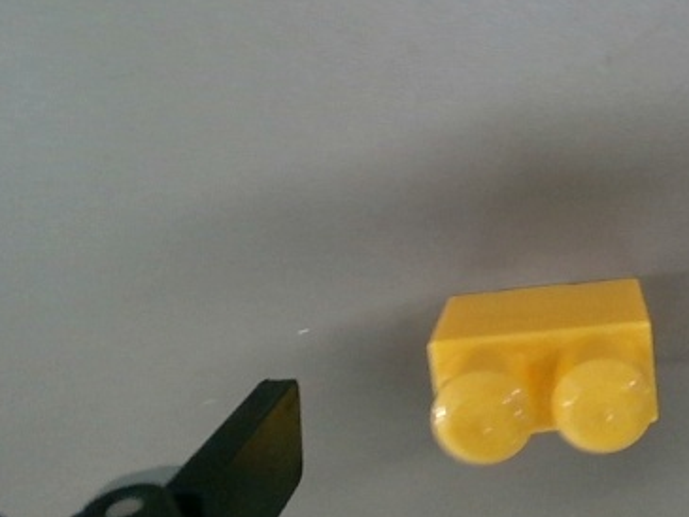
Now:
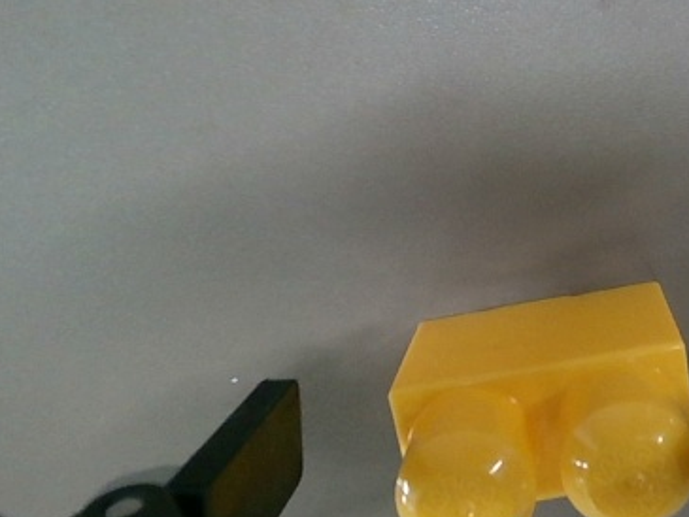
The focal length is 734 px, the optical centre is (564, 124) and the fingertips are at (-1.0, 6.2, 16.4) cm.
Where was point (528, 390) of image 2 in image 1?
[532, 349]
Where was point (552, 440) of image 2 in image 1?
[548, 386]
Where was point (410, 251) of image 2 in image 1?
[446, 241]
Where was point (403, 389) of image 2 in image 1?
[437, 343]
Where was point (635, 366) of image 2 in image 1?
[612, 337]
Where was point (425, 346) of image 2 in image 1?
[454, 313]
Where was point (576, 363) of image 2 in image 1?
[568, 332]
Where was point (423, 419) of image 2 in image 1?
[452, 365]
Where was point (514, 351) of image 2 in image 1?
[522, 321]
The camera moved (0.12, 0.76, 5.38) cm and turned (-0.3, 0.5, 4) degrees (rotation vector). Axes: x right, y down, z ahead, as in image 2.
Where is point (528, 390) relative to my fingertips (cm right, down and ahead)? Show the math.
In image 1: (532, 349)
Lens distortion: small
With the camera's turn undone = (532, 349) rotated by (0.3, -0.5, -4) degrees = (541, 347)
Shift in y = 347 - 390 = -43 px
Pixels from centre = 347 - 124 = 223 px
Depth = (focal length * move down - pixels from centre * move ahead) / shift = (734 * 0.76 - 223 * 5.38) / (-43) = (557.84 - 1199.74) / (-43) = -641.9 / (-43) = 14.9 cm
Right of the camera = (x - centre x) * depth / focal length = (528 - 564) * 14.9 / 734 = -0.7 cm
Down from the camera = (y - centre y) * depth / focal length = (390 - 124) * 14.9 / 734 = 5.4 cm
Offset = (right, down, depth) - fingertips = (-0.7, 5.4, 14.9) - (-1.0, 6.2, 16.4) = (0.3, -0.8, -1.5) cm
If I closed now, would that point be between the fingertips? yes
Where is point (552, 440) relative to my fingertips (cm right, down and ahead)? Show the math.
In image 1: (548, 386)
Lens distortion: small
With the camera's turn undone = (548, 386) rotated by (0.3, -0.5, -4) degrees = (560, 382)
Shift in y = 382 - 440 = -58 px
Pixels from centre = 382 - 124 = 258 px
Depth = (focal length * move down - pixels from centre * move ahead) / shift = (734 * 0.76 - 258 * 5.38) / (-58) = (557.84 - 1388.04) / (-58) = -830.2 / (-58) = 14.3 cm
Right of the camera = (x - centre x) * depth / focal length = (552 - 564) * 14.3 / 734 = -0.2 cm
Down from the camera = (y - centre y) * depth / focal length = (440 - 124) * 14.3 / 734 = 6.2 cm
Offset = (right, down, depth) - fingertips = (-0.2, 6.2, 14.3) - (-1.0, 6.2, 16.4) = (0.8, 0.0, -2.1) cm
If I closed now, would that point be between the fingertips? yes
